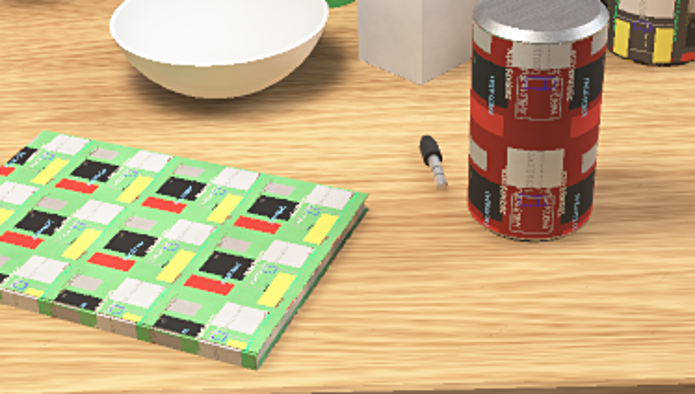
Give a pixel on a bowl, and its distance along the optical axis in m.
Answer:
(220,32), 0.891 m

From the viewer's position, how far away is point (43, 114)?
2.691 ft

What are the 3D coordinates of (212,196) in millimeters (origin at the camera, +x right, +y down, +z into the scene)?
(-75, 0, 715)

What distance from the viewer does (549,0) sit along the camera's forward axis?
0.65 meters

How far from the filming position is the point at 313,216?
0.70 m

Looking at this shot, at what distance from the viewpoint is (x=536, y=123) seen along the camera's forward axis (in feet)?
2.12

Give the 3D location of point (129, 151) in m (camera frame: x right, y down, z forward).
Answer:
(-0.129, -0.027, 0.758)

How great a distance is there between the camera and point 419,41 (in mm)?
822

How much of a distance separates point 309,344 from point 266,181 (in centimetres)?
13.4

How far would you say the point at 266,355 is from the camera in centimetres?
61.4

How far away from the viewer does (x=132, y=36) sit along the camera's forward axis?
852 millimetres

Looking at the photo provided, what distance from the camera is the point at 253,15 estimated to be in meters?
0.89
